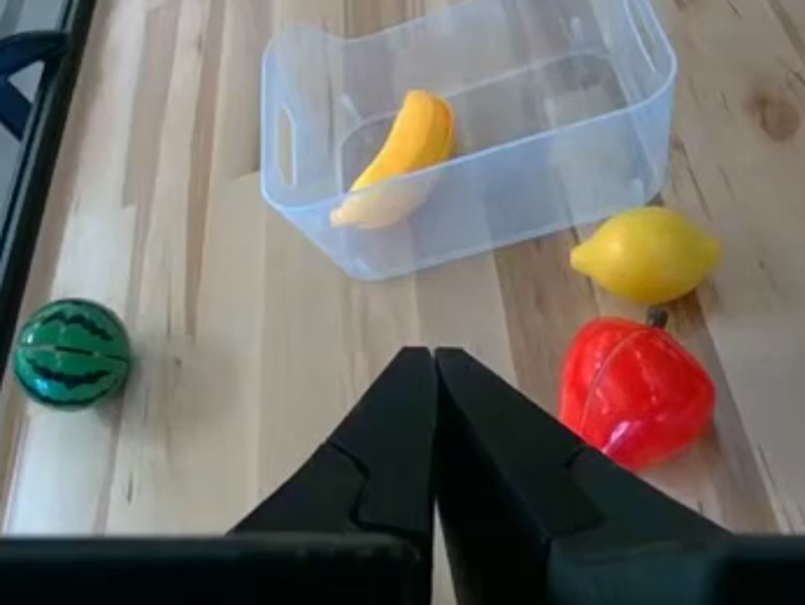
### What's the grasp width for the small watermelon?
60 mm

